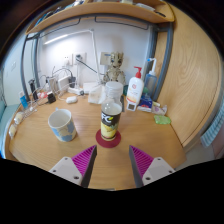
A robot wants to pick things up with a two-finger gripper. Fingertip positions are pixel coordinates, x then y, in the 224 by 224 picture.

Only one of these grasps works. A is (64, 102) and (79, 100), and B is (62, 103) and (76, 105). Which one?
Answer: A

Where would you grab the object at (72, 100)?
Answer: [[65, 102], [78, 99]]

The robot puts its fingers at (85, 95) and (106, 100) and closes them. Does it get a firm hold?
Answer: No

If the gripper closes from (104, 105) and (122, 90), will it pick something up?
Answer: Yes

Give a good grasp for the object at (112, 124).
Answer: [[100, 96], [125, 99]]

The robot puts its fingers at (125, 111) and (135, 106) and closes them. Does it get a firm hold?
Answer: No

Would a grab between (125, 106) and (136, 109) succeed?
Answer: Yes

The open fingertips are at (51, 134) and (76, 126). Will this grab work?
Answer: Yes

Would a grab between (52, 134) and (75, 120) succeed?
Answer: Yes

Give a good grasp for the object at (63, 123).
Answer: [[50, 129], [73, 118]]

